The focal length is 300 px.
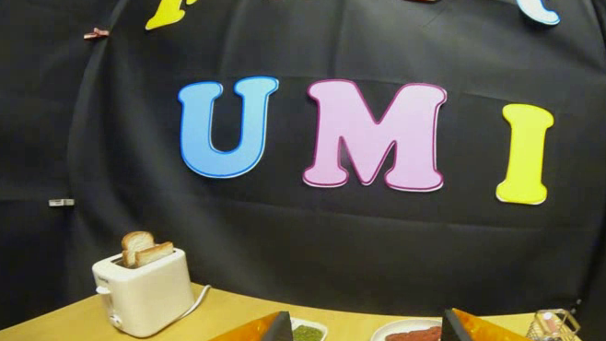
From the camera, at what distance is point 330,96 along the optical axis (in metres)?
0.738

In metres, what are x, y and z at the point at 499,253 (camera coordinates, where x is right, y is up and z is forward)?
(0.488, -0.241, 0.617)

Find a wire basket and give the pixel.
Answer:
(553, 327)

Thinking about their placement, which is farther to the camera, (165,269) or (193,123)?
(193,123)

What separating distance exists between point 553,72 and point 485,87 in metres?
0.246

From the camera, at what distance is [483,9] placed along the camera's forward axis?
64.6 cm

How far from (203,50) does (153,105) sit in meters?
0.255

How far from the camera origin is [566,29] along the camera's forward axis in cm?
56.9

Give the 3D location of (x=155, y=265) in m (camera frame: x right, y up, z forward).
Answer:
(-0.316, -0.210, 0.542)

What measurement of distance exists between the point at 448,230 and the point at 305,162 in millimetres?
404

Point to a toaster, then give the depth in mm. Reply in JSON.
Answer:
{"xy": [143, 295], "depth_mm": 493}

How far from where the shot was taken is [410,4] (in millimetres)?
699

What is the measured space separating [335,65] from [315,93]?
100mm

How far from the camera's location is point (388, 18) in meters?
0.713

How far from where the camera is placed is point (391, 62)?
2.313ft

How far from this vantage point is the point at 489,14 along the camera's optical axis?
0.640 meters

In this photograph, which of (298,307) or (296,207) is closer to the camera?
(298,307)

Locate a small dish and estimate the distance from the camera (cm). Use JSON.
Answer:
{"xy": [308, 335], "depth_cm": 47.3}

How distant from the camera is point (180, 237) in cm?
84.8
